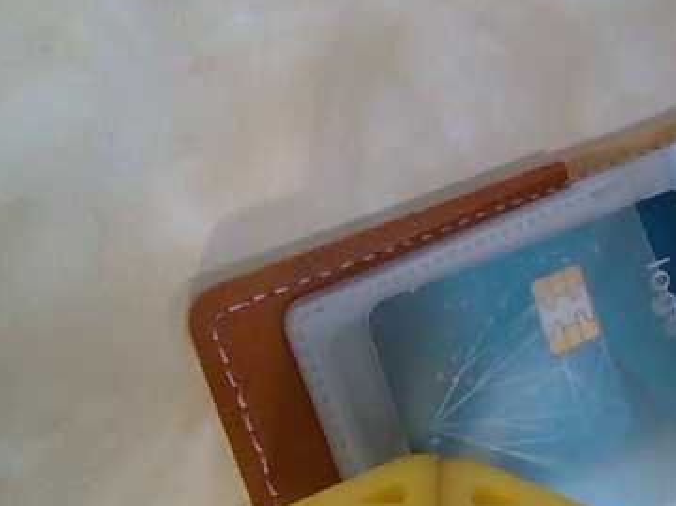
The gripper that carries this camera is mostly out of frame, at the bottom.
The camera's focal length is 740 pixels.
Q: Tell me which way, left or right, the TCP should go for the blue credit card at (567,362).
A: right
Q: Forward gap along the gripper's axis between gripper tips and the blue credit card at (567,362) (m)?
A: 0.017 m
